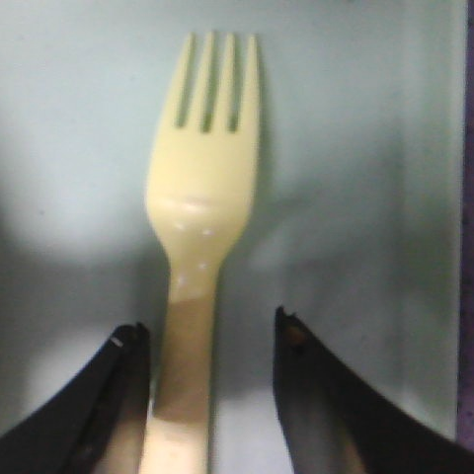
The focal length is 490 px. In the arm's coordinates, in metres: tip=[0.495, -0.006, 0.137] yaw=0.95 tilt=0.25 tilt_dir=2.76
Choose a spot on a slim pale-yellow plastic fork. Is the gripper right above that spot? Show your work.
Slim pale-yellow plastic fork: pixel (201, 248)
Going straight down, the gripper lands at: (213, 349)
Gap right in the image ~ -0.002 m
Gap up in the image ~ 0.025 m
Image right, in the arm's axes = (cos(yaw), sin(yaw)) = (cos(0.95), sin(0.95)) = (0.582, 0.813)
Image up, in the arm's axes = (-sin(yaw), cos(yaw)) = (-0.813, 0.582)
Move = gap right * image right + gap up * image up = -0.002 * (0.582, 0.813) + 0.025 * (-0.813, 0.582) = (-0.021, 0.013) m
New position = tip + move = (0.495, -0.006) + (-0.021, 0.013) = (0.474, 0.007) m
Distance to move = sqrt((-0.021)**2 + 0.013**2) = 0.025 m
Lined up (within 0.02 m)? 0.025 >= 0.02, so no
